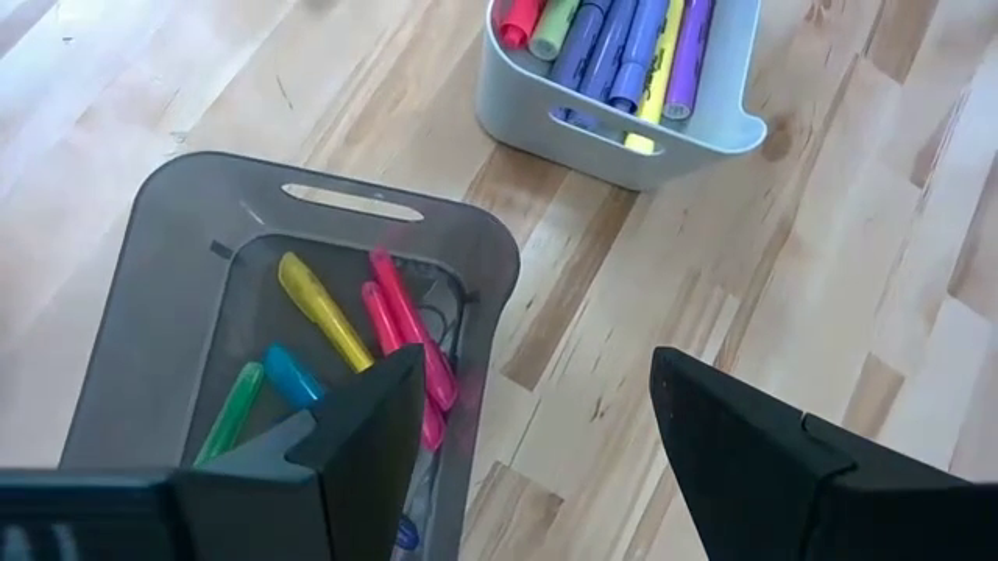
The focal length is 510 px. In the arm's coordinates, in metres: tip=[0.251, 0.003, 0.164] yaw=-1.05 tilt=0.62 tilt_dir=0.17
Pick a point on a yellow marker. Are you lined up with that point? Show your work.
Yellow marker: at (303, 287)
Going straight down, the gripper lands at: (452, 392)
Offset right in the picture ≈ -0.077 m
Offset up in the picture ≈ 0.051 m
Picture right, in the arm's axes = (cos(yaw), sin(yaw)) = (cos(-1.05), sin(-1.05)) = (0.498, -0.867)
Picture up, in the arm's axes = (-sin(yaw), cos(yaw)) = (0.867, 0.498)
Move = offset right * picture right + offset up * picture up = -0.077 * (0.498, -0.867) + 0.051 * (0.867, 0.498) = (0.006, 0.092) m
Goal = tip + move = (0.251, 0.003) + (0.006, 0.092) = (0.257, 0.095) m
Distance to move = sqrt(0.006^2 + 0.092^2) = 0.092 m
Lined up (within 0.02 m)? 0.092 >= 0.02, so no
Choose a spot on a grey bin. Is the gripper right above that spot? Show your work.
Grey bin: at (198, 310)
Going straight down, the gripper lands at: (452, 392)
Offset right in the picture ≈ -0.121 m
Offset up in the picture ≈ 0.036 m
Picture right, in the arm's axes = (cos(yaw), sin(yaw)) = (cos(-1.05), sin(-1.05)) = (0.498, -0.867)
Picture up, in the arm's axes = (-sin(yaw), cos(yaw)) = (0.867, 0.498)
Move = offset right * picture right + offset up * picture up = -0.121 * (0.498, -0.867) + 0.036 * (0.867, 0.498) = (-0.029, 0.123) m
Goal = tip + move = (0.251, 0.003) + (-0.029, 0.123) = (0.222, 0.126) m
Distance to move = sqrt((-0.029)^2 + 0.123^2) = 0.126 m
Lined up (within 0.02 m)? 0.126 >= 0.02, so no
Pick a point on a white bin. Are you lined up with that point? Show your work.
White bin: at (518, 98)
Going straight down, the gripper lands at: (452, 392)
Offset right in the picture ≈ 0.020 m
Offset up in the picture ≈ 0.131 m
Picture right, in the arm's axes = (cos(yaw), sin(yaw)) = (cos(-1.05), sin(-1.05)) = (0.498, -0.867)
Picture up, in the arm's axes = (-sin(yaw), cos(yaw)) = (0.867, 0.498)
Move = offset right * picture right + offset up * picture up = 0.020 * (0.498, -0.867) + 0.131 * (0.867, 0.498) = (0.124, 0.048) m
Goal = tip + move = (0.251, 0.003) + (0.124, 0.048) = (0.375, 0.051) m
Distance to move = sqrt(0.124^2 + 0.048^2) = 0.133 m
Lined up (within 0.02 m)? 0.133 >= 0.02, so no
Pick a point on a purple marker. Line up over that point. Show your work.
Purple marker: at (688, 63)
Going straight down, the gripper lands at: (452, 392)
Offset right in the picture ≈ 0.135 m
Offset up in the picture ≈ 0.193 m
Picture right, in the arm's axes = (cos(yaw), sin(yaw)) = (cos(-1.05), sin(-1.05)) = (0.498, -0.867)
Picture up, in the arm's axes = (-sin(yaw), cos(yaw)) = (0.867, 0.498)
Move = offset right * picture right + offset up * picture up = 0.135 * (0.498, -0.867) + 0.193 * (0.867, 0.498) = (0.235, -0.021) m
Goal = tip + move = (0.251, 0.003) + (0.235, -0.021) = (0.486, -0.018) m
Distance to move = sqrt(0.235^2 + (-0.021)^2) = 0.236 m
Already lined up (within 0.02 m)? 0.236 >= 0.02, so no
